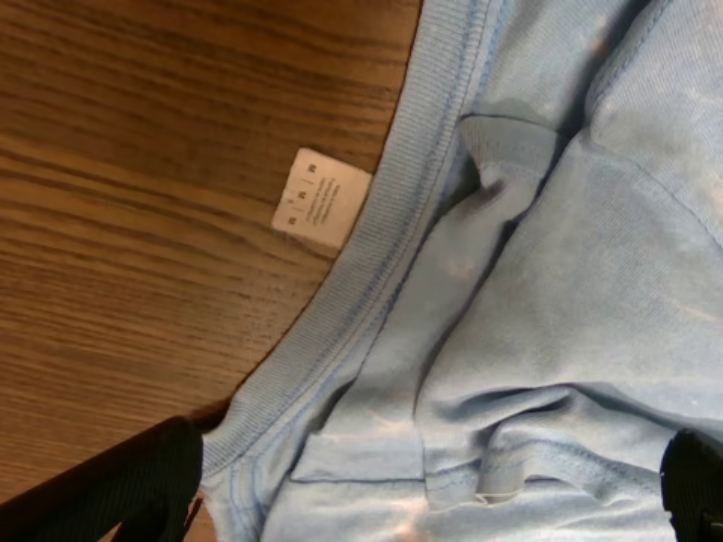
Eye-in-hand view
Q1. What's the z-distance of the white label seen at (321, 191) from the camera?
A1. 14.6cm

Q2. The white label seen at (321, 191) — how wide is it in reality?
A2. 2.3cm

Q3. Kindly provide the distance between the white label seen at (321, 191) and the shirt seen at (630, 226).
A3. 9.0cm

